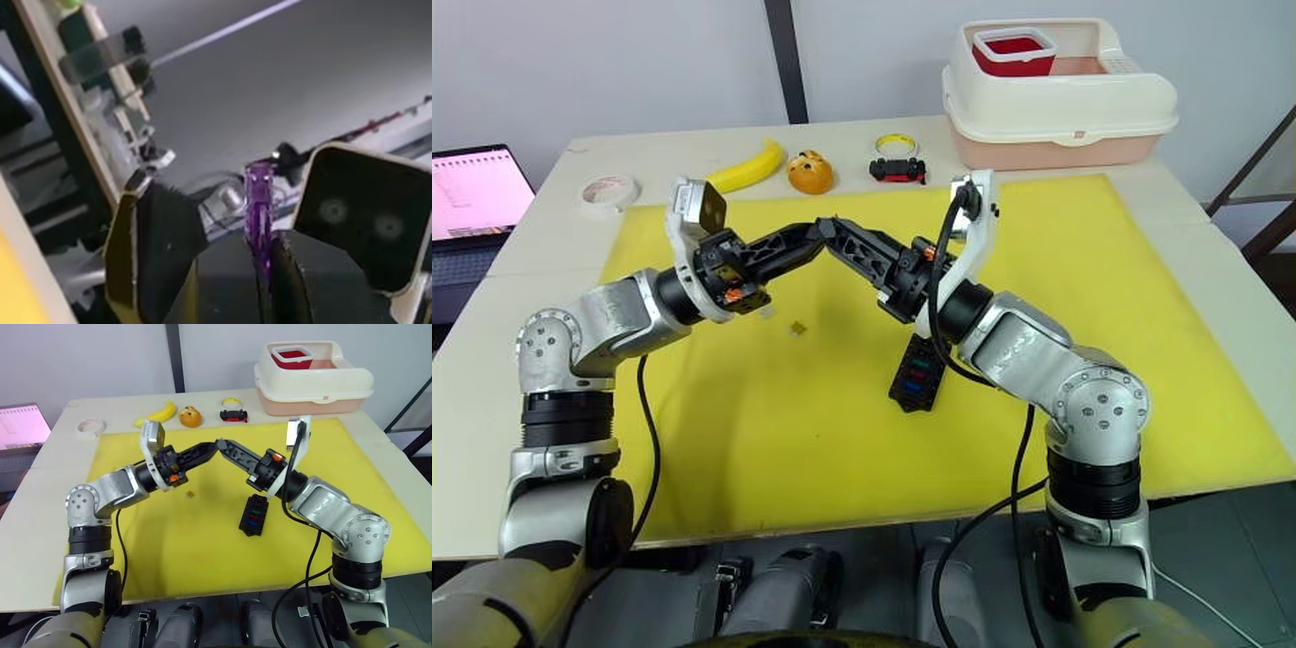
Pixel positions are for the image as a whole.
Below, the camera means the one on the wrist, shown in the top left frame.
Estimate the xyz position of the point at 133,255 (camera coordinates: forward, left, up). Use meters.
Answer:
(0.145, 0.019, -0.021)

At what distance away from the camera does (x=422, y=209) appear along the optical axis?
0.205m

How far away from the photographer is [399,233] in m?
0.205

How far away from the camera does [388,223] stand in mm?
207

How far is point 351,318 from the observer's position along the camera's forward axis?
7.1cm

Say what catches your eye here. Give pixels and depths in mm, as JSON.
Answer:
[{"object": "small purple fuse", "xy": [257, 204], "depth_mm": 99}]

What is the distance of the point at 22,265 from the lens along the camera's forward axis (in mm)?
618

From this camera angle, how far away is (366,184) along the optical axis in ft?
0.693

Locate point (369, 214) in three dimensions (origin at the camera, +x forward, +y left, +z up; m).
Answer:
(0.209, -0.049, -0.017)

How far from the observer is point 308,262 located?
8.2cm

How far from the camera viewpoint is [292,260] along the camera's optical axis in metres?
0.083
